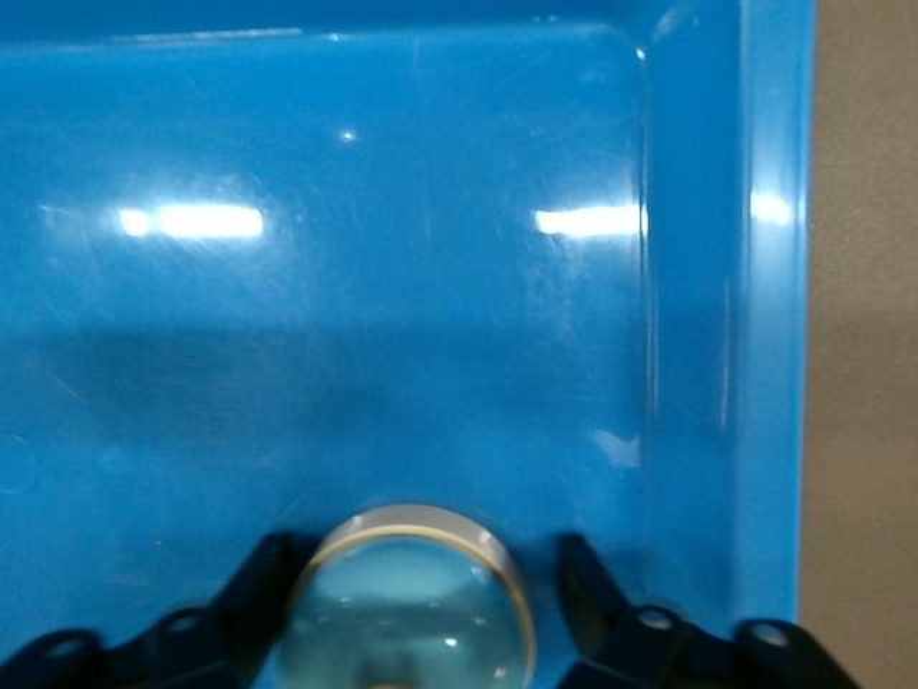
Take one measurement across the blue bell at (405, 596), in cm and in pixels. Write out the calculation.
Physical size ≈ 5.5 cm
Endpoints: (290, 596), (525, 596)
Size in pixels = 525 - 290 = 235 px
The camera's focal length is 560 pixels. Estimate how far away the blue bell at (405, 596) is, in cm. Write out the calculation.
Distance from the camera = focal length × physical size / size in pixels = 560 × 5.5 / 235 = 13.1 cm
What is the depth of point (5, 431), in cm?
14.7
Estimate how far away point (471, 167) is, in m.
0.14
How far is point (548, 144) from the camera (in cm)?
13.5
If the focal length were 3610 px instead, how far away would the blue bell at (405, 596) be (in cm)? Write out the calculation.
Distance from the camera = focal length × physical size / size in pixels = 3610 × 5.5 / 235 = 84.5 cm
